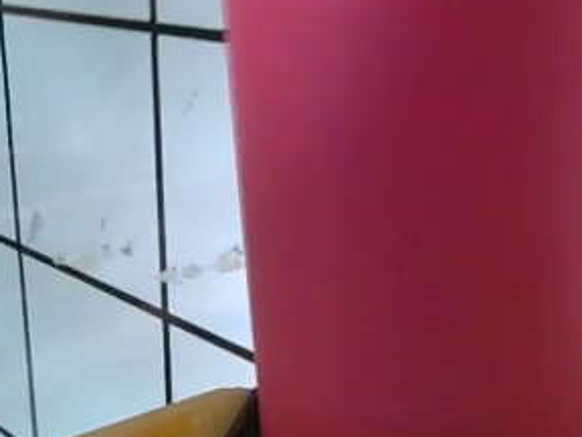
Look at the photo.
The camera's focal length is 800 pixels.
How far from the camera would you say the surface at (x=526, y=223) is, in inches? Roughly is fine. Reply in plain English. Along the camera's viewing axis, the surface at (x=526, y=223) is 3 in out.
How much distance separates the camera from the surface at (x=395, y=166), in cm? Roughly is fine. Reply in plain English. From the lens, the surface at (x=395, y=166) is about 7 cm away.
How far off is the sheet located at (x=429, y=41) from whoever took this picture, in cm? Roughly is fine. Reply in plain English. In camera coordinates, the sheet located at (x=429, y=41) has a depth of 6 cm.
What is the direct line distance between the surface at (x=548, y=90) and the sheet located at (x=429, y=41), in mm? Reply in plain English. The actual distance between the surface at (x=548, y=90) and the sheet located at (x=429, y=41) is close to 11 mm.
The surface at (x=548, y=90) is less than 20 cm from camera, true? Yes.
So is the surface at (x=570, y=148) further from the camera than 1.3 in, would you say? Yes.
